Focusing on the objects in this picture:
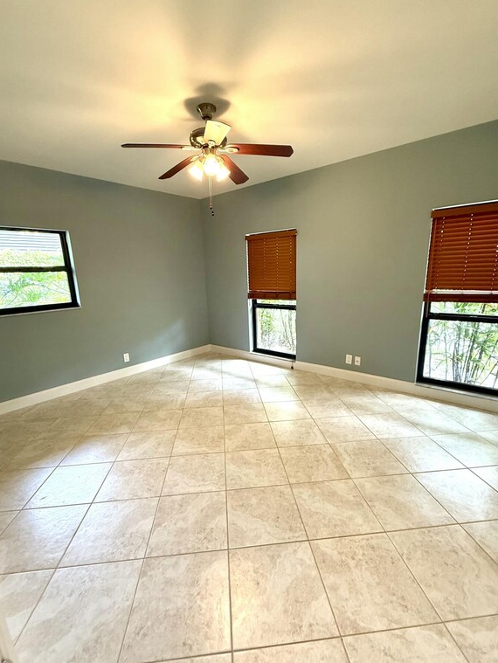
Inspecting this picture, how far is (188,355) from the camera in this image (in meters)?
4.85

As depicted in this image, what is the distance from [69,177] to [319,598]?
4.33 metres

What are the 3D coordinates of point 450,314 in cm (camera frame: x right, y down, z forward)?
(203, -16, 289)

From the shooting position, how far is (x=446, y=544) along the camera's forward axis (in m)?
1.44

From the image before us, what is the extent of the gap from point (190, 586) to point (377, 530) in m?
1.02

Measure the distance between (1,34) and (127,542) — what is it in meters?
2.72

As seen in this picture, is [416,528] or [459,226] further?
[459,226]

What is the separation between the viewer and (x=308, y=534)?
4.95ft

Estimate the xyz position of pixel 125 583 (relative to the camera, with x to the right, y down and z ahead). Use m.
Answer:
(-0.58, 1.20, 1.29)

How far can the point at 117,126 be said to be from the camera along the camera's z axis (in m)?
2.35

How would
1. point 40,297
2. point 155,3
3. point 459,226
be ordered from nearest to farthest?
point 155,3, point 459,226, point 40,297

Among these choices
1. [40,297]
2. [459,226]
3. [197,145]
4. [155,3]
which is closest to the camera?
[155,3]

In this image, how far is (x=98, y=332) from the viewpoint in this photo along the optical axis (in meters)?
3.72

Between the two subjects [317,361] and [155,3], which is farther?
[317,361]

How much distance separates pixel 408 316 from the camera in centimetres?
309

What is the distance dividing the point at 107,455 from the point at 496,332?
3651 millimetres

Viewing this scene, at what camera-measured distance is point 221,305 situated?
484 cm

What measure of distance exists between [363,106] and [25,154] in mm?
3052

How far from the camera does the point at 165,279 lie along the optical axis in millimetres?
4371

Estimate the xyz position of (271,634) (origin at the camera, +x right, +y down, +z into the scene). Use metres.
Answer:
(0.09, 1.22, 1.09)

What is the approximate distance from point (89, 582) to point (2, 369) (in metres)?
2.62

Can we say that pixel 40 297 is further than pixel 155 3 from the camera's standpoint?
Yes

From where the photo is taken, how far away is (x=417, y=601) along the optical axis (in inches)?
46.9
